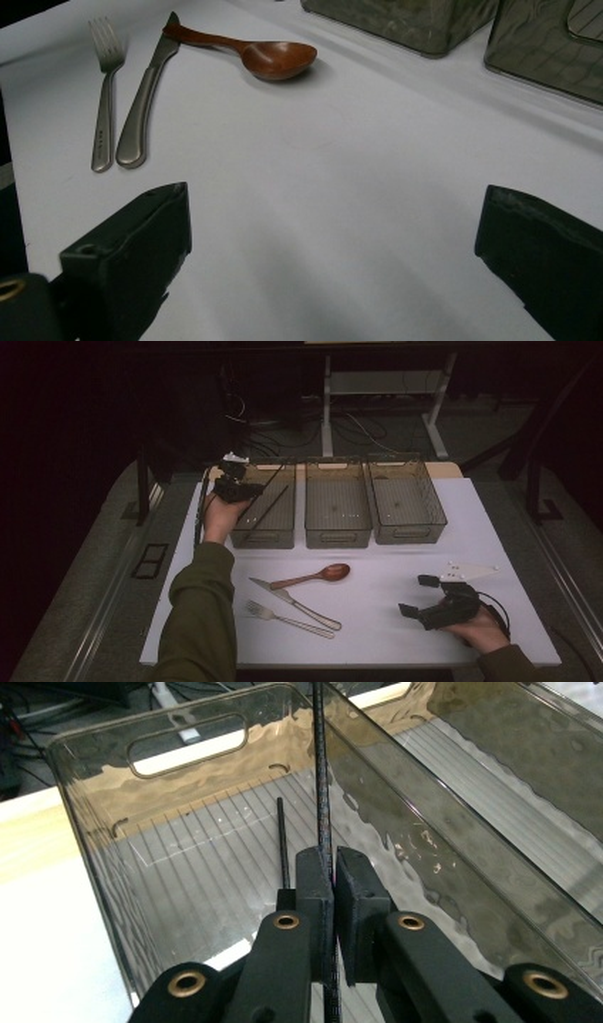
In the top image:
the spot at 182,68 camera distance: 10.3 inches
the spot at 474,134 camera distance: 6.3 inches
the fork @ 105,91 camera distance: 10.1 inches
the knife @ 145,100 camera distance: 9.2 inches
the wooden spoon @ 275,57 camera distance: 8.3 inches
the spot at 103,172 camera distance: 7.8 inches
